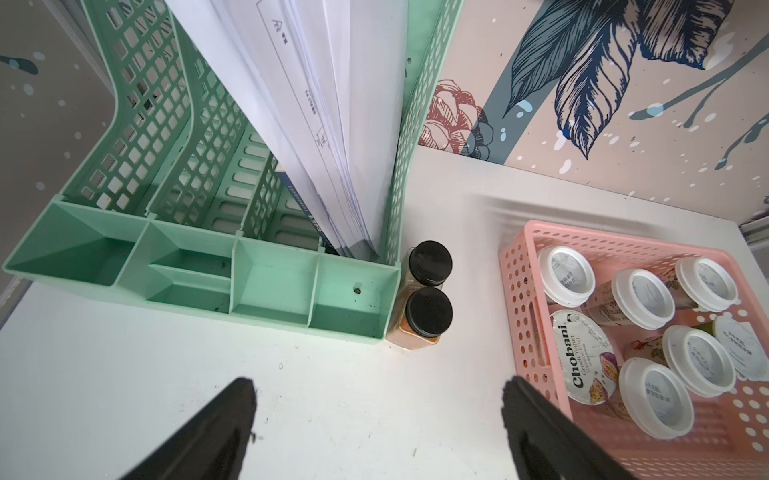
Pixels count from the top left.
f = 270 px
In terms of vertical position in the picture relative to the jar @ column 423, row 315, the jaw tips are further down.
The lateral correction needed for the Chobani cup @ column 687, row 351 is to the right.
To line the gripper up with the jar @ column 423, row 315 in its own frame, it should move 4.0 cm right and 8.5 cm down.
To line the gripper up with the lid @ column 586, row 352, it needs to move 24.1 cm right.
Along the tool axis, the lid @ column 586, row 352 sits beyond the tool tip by 16.0 cm.
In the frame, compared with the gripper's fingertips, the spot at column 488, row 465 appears lower.
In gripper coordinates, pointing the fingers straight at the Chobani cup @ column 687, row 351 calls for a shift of 35.4 cm right and 16.4 cm down.
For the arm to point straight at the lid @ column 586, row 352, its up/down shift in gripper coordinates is 17.0 cm down.
